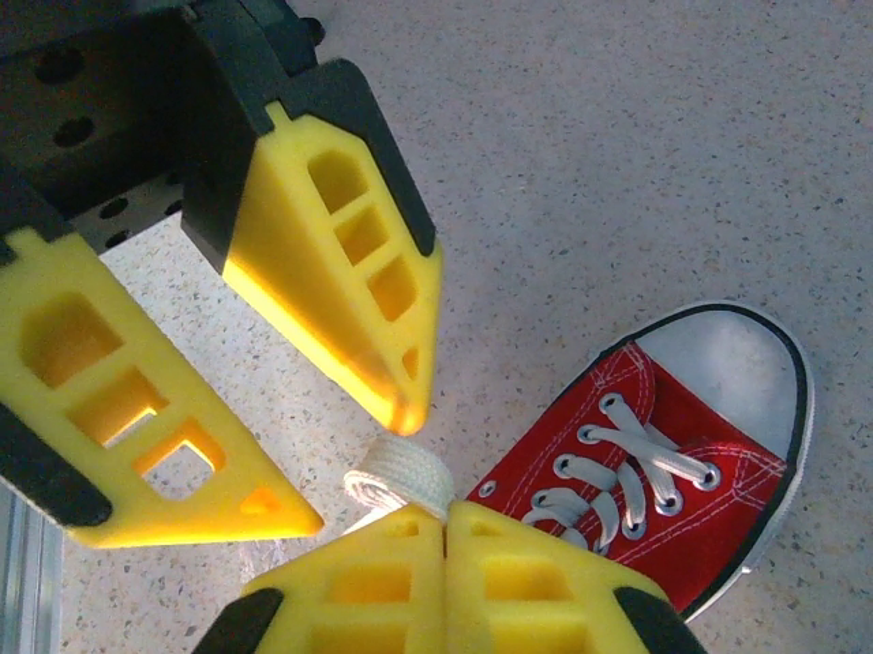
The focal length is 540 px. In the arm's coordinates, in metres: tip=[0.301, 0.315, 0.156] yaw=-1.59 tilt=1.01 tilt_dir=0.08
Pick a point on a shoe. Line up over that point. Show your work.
Shoe: at (655, 504)
Where the gripper would land: (504, 599)
Error right in the picture ≈ 0.058 m
Error up in the picture ≈ 0.026 m
Picture right, in the arm's axes = (cos(yaw), sin(yaw)) = (cos(-1.59), sin(-1.59)) = (-0.019, -1.000)
Picture up, in the arm's axes = (-sin(yaw), cos(yaw)) = (1.000, -0.019)
Move = error right × picture right + error up × picture up = 0.058 × (-0.019, -1.000) + 0.026 × (1.000, -0.019) = (0.025, -0.058) m
Goal = tip + move = (0.301, 0.315) + (0.025, -0.058) = (0.326, 0.257) m
Length of the move = √(0.025² + (-0.058)²) = 0.063 m
Lined up already (within 0.02 m)? 0.063 ≥ 0.02, so no
